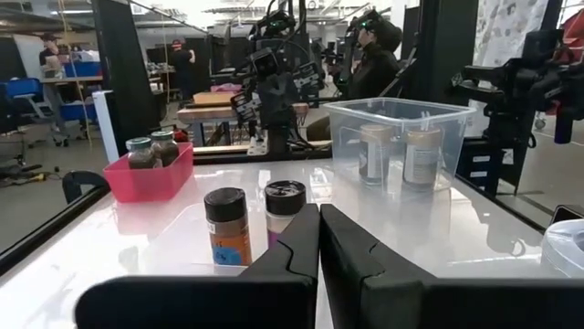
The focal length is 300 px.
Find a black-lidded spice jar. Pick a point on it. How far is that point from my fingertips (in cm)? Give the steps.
Where the fingertips would meet: at (321, 218), depth ≈ 11.0 cm
Black-lidded spice jar: at (225, 206), depth ≈ 30.7 cm
Ahead = object depth - fingertip depth = 30.7 - 11.0 = 19.7 cm
Right of the fingertips ≈ -8.1 cm
Down from the fingertips ≈ 2.2 cm
Total distance = sqrt(ahead^2 + right^2 + down^2) = sqrt(19.7^2 + (-8.1)^2 + 2.2^2) = 21.4 cm
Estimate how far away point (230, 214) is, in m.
0.31
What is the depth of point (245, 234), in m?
0.33
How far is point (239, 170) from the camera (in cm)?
70.6
